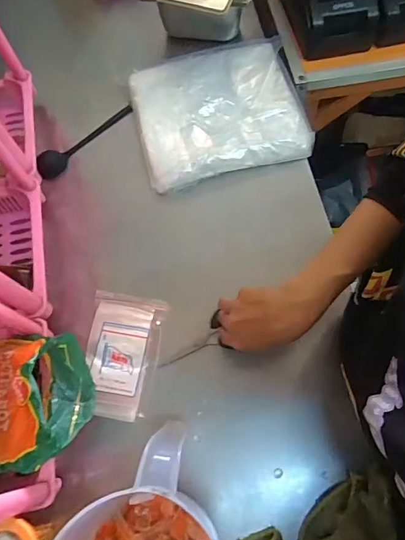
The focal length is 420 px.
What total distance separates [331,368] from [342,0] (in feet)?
1.94

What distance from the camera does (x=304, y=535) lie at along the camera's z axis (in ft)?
1.62

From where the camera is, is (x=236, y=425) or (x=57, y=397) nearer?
(x=57, y=397)

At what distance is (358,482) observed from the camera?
18.71 inches

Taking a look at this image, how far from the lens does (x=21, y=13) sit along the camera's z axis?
3.150 feet

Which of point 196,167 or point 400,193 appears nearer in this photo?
point 400,193

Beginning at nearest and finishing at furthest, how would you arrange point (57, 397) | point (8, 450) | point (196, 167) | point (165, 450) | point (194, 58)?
1. point (165, 450)
2. point (8, 450)
3. point (57, 397)
4. point (196, 167)
5. point (194, 58)

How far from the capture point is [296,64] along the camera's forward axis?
0.71m

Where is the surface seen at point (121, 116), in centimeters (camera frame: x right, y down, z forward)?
(-13.2, -25.3, 68.0)

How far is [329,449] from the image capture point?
0.51m

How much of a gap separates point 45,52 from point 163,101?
0.61m

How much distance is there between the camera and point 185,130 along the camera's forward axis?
64.0 centimetres

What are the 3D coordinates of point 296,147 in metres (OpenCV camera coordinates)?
(0.144, -0.188, 0.625)

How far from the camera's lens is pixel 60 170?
661 mm

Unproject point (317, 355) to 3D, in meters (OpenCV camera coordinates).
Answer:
(0.148, 0.108, 0.540)

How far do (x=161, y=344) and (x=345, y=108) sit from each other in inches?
23.01

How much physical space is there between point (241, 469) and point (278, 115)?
0.49 metres

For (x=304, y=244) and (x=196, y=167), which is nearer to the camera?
(x=196, y=167)

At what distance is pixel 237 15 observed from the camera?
0.71 meters

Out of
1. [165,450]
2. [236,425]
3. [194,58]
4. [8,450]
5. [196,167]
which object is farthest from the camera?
[194,58]

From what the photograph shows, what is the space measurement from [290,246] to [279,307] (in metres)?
0.26

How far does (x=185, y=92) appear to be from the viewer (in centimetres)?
64.4

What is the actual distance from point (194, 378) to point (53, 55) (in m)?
0.94
